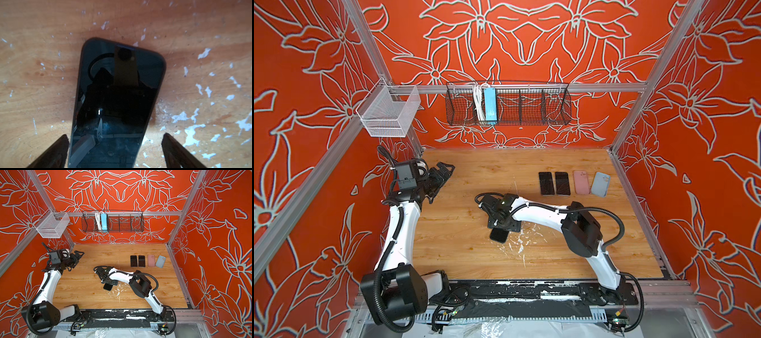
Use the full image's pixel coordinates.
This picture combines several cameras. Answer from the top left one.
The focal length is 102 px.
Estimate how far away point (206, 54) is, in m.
0.092
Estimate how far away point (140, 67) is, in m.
0.095
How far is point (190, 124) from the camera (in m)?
0.108
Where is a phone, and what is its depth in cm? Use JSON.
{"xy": [120, 103], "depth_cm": 10.2}
